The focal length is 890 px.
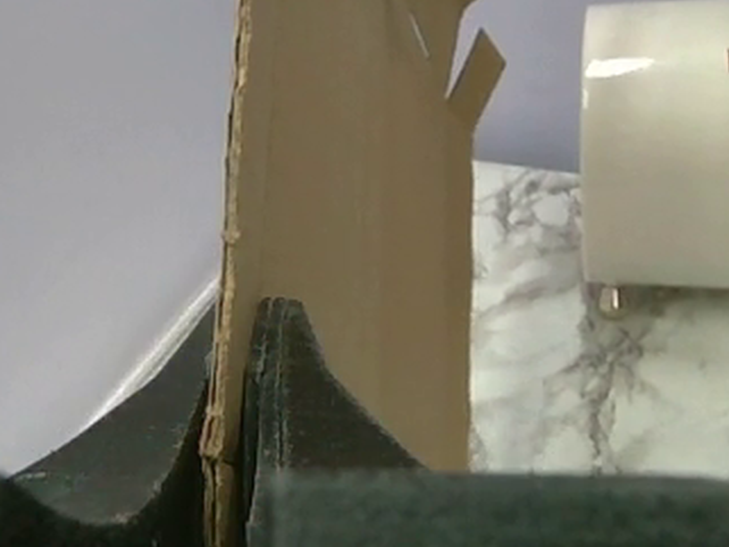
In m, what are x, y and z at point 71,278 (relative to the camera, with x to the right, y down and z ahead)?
(-0.256, 0.004, 0.762)

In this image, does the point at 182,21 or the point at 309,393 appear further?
the point at 182,21

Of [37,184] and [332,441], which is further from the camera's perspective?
[37,184]

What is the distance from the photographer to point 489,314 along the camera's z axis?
2.766 ft

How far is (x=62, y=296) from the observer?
755 millimetres

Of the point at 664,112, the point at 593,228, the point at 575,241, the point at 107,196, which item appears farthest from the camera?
the point at 575,241

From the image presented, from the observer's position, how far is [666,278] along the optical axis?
2.505 ft

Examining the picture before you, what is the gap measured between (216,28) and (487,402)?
44.9 cm

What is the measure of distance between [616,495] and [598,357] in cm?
77.7

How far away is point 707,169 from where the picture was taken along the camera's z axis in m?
0.674

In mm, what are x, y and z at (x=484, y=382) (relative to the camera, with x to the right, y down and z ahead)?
(101, 92, 778)

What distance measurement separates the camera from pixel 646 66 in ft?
2.227

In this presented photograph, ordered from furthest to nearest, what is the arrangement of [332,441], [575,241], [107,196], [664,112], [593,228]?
[575,241] > [107,196] > [593,228] > [664,112] > [332,441]

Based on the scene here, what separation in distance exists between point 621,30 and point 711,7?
75 millimetres

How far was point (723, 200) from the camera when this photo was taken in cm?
68.3

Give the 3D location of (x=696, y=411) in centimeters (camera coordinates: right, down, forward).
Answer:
(25.9, 10.8, 72.8)

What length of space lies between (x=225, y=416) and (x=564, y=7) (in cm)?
91.1

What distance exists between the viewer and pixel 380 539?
33mm

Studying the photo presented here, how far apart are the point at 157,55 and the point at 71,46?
0.110 metres

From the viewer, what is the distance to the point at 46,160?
70.8cm

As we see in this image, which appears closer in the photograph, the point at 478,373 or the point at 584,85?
the point at 584,85

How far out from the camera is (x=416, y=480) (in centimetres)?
3.5
